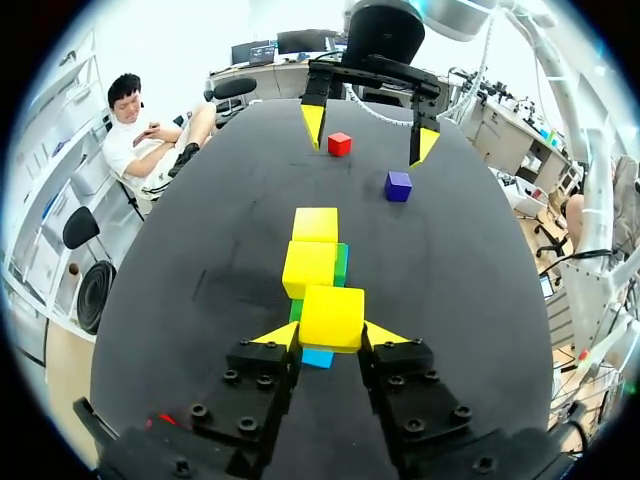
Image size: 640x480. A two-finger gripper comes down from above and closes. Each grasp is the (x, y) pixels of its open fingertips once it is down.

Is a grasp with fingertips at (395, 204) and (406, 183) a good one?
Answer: Yes

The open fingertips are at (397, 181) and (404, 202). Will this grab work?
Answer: Yes

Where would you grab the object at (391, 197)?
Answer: [[378, 189], [412, 192]]

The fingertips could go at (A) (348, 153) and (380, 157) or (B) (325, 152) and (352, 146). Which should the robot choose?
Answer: B

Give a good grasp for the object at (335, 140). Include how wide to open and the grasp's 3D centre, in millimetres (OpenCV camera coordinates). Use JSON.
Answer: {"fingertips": [[323, 147], [355, 150]], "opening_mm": 58, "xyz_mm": [17, -172, 351]}

